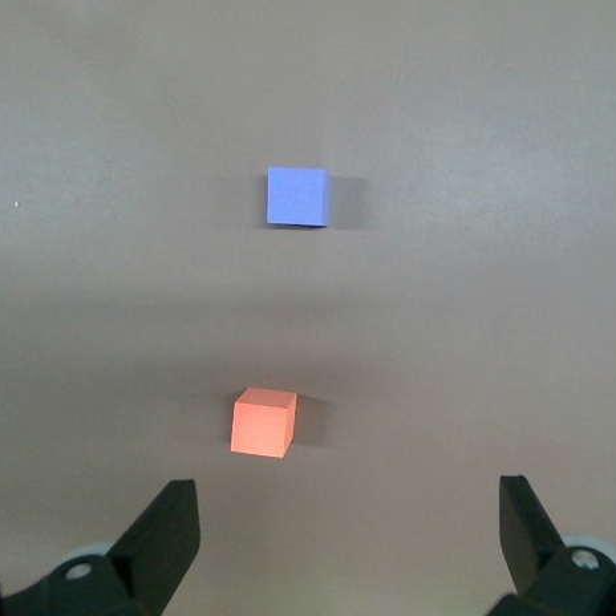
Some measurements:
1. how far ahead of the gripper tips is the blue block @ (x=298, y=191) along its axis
About 15.9 inches.
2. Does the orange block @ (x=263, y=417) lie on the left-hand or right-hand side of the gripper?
Left.
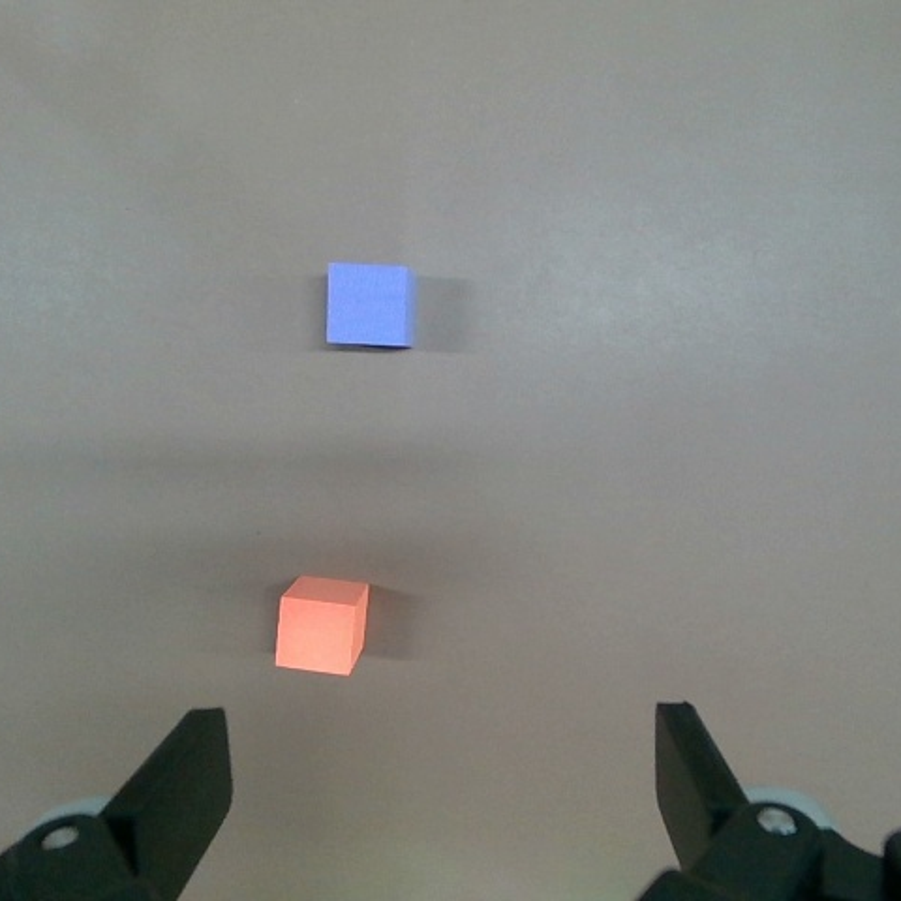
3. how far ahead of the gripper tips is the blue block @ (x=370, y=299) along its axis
About 15.8 inches.
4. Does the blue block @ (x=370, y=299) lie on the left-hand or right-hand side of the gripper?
Left.
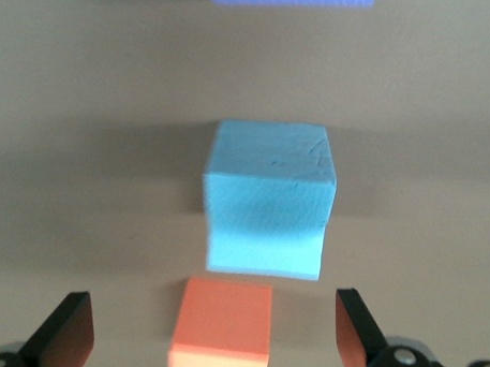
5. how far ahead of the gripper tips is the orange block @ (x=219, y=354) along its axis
About 3.5 inches.
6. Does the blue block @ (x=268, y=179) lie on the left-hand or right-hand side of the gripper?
Right.
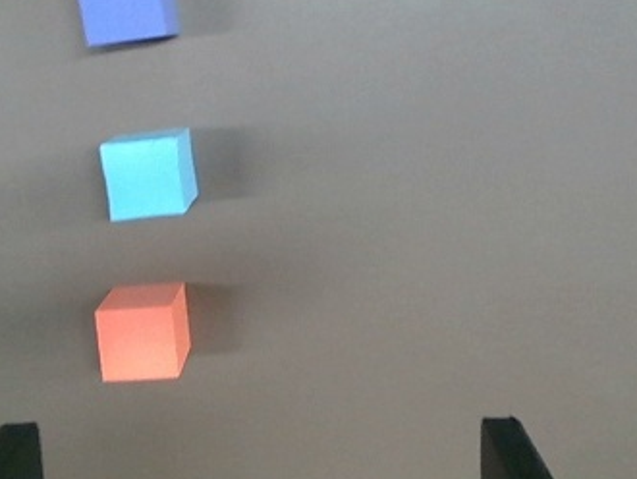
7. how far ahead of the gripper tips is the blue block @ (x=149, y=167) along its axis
About 15.9 inches.
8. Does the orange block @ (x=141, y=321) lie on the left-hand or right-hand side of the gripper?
Left.
